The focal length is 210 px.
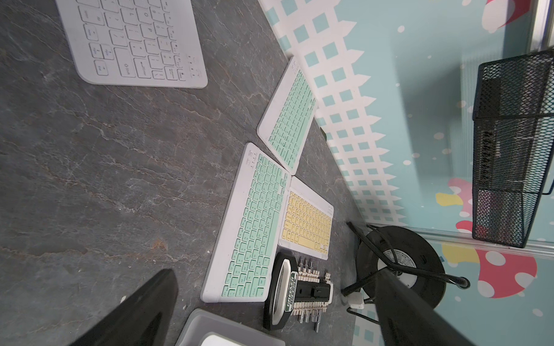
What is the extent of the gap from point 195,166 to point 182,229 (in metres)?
0.08

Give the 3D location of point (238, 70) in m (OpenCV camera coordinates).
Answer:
(-0.070, -0.173, 0.363)

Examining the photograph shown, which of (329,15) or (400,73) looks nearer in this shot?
(329,15)

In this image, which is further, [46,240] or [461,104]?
[461,104]

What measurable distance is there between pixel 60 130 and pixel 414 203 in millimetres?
926

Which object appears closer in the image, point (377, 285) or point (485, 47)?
point (377, 285)

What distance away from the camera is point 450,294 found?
2.378 feet

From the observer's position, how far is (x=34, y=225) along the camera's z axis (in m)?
0.17

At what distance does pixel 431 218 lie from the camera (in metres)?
0.79

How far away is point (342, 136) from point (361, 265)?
0.40 metres

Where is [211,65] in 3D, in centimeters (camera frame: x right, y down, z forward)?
(-10.4, -16.1, 32.0)

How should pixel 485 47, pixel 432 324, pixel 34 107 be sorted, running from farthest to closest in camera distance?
1. pixel 485 47
2. pixel 34 107
3. pixel 432 324

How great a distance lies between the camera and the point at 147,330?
0.08 meters

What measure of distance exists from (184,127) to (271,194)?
0.675ft

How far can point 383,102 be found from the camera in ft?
1.73

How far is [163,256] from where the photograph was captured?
10.06 inches

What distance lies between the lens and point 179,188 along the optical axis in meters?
0.27

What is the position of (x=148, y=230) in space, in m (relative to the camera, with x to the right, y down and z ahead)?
(-0.153, 0.064, 0.243)

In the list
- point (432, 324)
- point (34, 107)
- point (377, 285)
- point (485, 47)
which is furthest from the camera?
point (485, 47)

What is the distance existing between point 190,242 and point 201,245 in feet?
0.06

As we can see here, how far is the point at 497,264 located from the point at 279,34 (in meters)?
0.98

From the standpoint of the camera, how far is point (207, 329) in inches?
11.55

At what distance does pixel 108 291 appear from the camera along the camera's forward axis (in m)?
0.21
